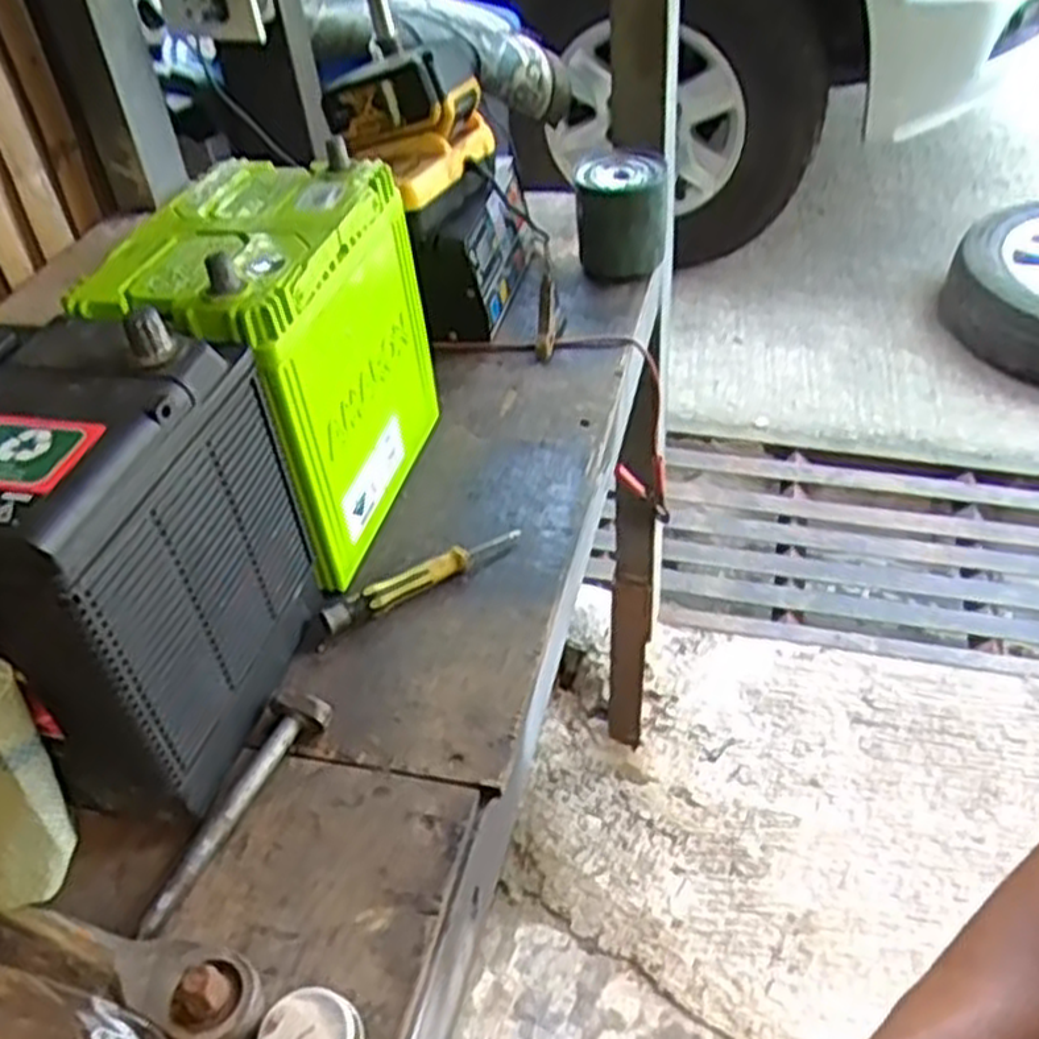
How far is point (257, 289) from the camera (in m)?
0.57
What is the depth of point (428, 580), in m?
0.60
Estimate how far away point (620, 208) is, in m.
0.84
